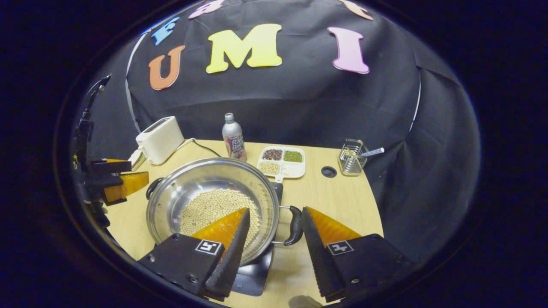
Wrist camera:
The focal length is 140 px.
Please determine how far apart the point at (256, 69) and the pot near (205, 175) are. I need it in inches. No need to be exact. 20
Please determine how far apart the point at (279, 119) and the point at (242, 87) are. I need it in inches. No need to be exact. 9
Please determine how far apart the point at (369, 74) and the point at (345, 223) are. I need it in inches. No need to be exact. 26
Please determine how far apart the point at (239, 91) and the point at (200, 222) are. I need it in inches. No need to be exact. 22
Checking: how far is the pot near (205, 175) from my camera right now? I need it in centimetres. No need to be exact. 29
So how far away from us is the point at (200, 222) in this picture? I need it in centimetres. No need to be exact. 23
